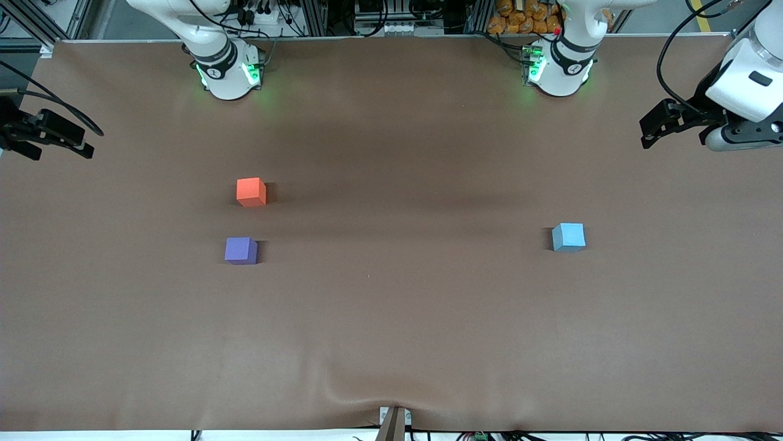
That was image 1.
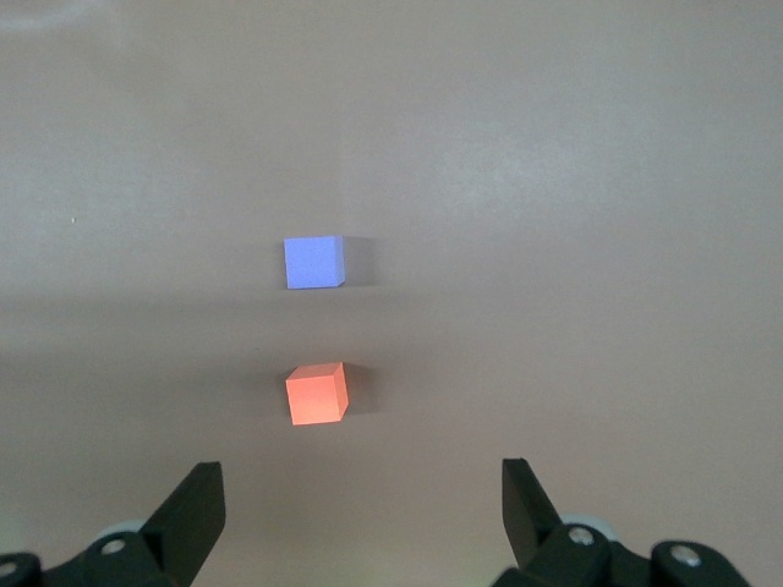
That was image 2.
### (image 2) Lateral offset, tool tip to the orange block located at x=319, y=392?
left: 8 cm

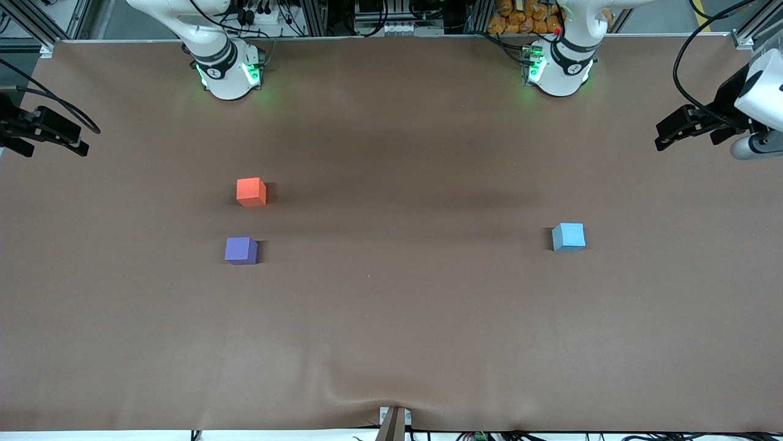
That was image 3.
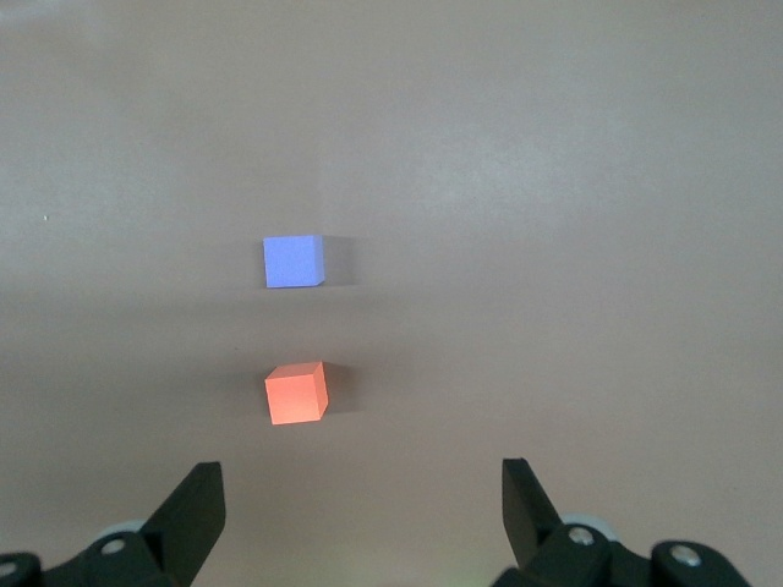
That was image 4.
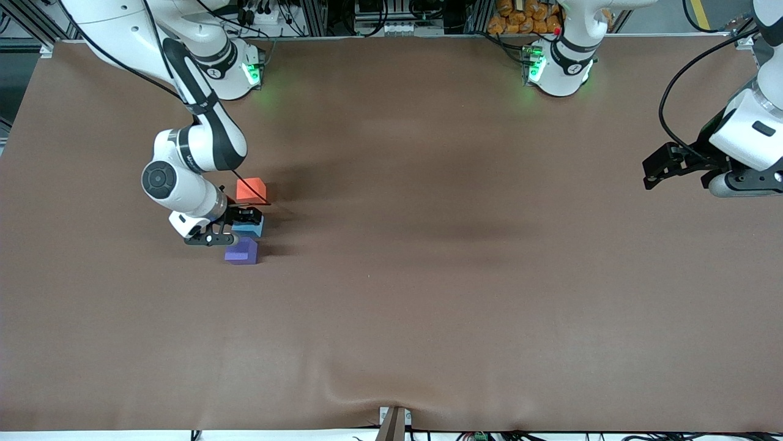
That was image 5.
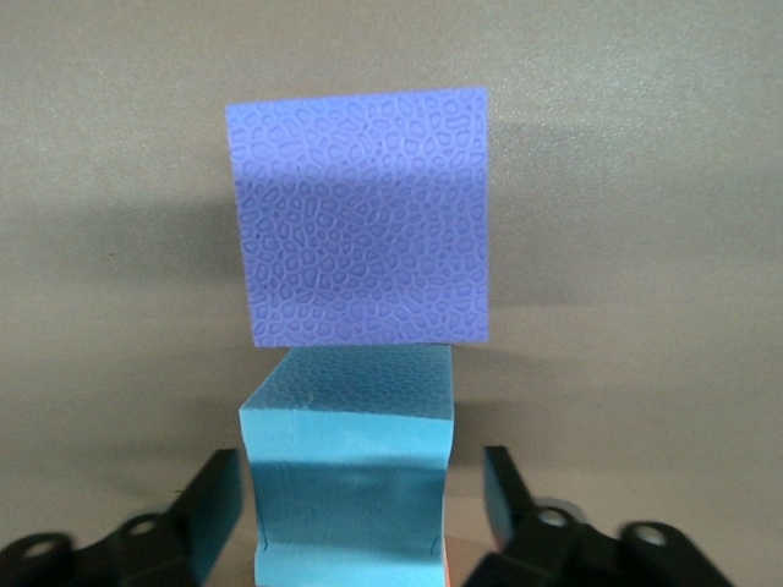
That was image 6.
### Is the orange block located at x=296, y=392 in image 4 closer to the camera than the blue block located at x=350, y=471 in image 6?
no

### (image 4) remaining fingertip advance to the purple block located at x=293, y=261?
40 cm

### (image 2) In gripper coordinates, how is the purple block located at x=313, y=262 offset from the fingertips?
left: 8 cm; up: 5 cm; forward: 40 cm

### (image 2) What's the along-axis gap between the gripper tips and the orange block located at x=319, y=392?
41 cm

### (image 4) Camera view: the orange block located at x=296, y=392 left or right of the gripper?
left

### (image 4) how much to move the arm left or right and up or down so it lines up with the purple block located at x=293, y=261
left: 10 cm; up: 5 cm

